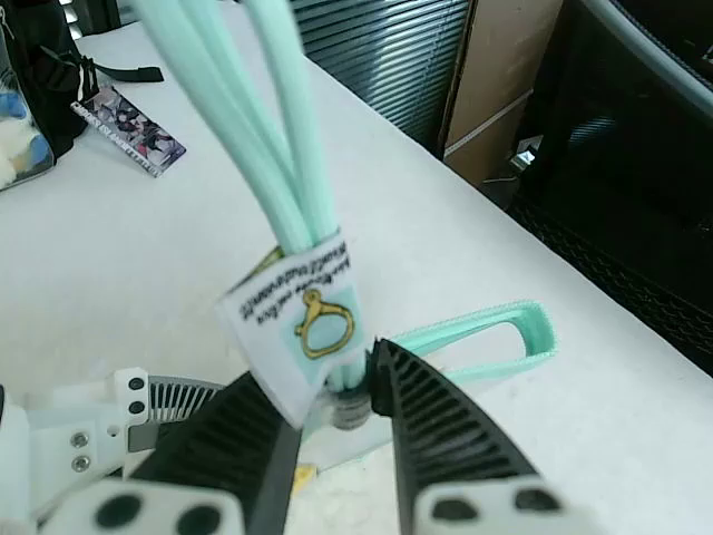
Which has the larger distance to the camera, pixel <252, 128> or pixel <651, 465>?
pixel <651, 465>
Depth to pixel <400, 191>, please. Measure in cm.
roughly 55.6 cm
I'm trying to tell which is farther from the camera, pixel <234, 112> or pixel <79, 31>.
pixel <79, 31>
